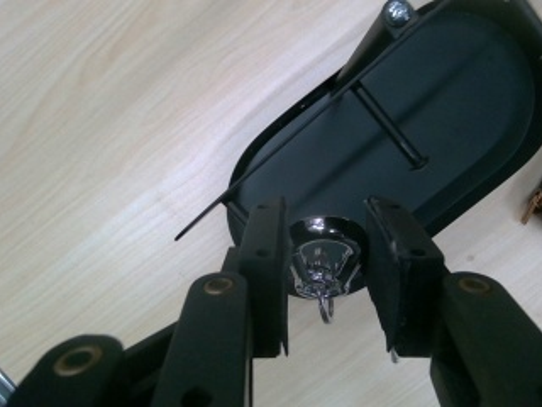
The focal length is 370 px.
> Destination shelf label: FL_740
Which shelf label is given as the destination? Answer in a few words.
FL_740
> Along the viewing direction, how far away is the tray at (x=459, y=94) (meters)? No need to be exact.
0.30 meters.
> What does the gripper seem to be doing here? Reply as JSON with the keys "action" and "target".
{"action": "grasping or lining up to grasp", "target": "shiny metal piece with a small loop at its end"}
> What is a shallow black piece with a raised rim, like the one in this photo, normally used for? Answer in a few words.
Holding small items
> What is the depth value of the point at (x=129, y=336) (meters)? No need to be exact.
0.34 meters.
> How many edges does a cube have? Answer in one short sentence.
A cube has twelve edges.
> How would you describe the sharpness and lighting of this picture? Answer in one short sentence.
The picture is a little soft and grainy, with fairly bright light on the table and the black parts looking dark.
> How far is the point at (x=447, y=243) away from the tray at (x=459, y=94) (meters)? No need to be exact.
0.13 meters.
